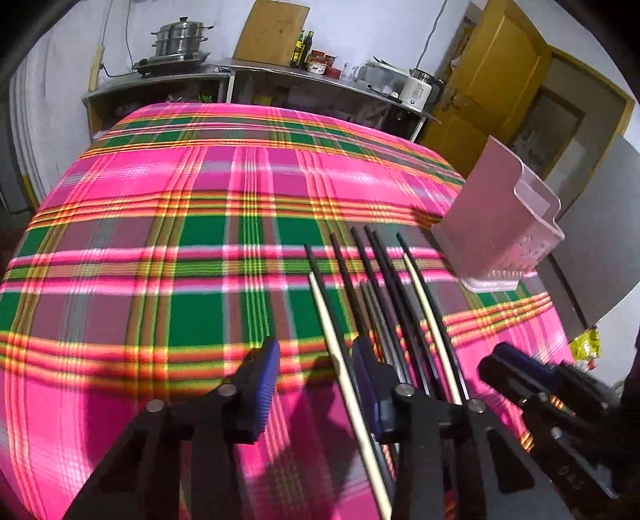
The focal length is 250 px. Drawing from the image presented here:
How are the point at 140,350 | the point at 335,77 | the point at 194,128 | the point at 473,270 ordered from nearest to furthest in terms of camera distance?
the point at 140,350
the point at 473,270
the point at 194,128
the point at 335,77

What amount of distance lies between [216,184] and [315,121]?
0.31m

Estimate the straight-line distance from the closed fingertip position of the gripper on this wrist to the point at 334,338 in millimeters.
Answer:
28

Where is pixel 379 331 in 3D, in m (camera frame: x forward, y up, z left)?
(0.168, -0.036, -0.044)

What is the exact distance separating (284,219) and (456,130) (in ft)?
5.42

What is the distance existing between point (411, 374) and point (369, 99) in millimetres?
1605

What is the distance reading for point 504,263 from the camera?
0.676 feet

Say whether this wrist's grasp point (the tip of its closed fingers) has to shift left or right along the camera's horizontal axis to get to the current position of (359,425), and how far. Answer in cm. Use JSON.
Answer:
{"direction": "right", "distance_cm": 2.5}

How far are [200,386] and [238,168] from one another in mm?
218

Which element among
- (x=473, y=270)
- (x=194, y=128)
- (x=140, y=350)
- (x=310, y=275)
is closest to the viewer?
(x=140, y=350)

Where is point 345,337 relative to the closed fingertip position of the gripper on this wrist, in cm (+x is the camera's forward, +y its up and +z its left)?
(2.9, -0.4, -1.9)

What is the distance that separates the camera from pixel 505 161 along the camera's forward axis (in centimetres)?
16.1

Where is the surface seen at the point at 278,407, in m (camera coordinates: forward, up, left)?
(0.121, -0.070, 0.021)

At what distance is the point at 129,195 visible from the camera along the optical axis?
17.4cm

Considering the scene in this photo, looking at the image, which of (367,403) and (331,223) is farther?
(331,223)

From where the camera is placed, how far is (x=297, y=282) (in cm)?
17.4

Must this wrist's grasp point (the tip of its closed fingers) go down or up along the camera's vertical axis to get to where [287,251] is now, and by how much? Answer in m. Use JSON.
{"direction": "up", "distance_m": 0.056}

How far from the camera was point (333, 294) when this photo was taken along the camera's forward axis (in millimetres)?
177

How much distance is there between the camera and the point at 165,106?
1.101 feet

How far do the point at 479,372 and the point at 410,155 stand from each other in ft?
1.54

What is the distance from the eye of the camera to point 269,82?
3.352ft

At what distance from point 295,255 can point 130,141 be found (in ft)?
1.02

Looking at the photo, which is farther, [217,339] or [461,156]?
[461,156]

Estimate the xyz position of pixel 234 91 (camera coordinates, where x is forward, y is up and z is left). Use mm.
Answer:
(984, 1023, 447)

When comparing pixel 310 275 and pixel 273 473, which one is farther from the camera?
pixel 310 275

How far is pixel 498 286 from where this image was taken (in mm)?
246

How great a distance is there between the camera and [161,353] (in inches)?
4.62
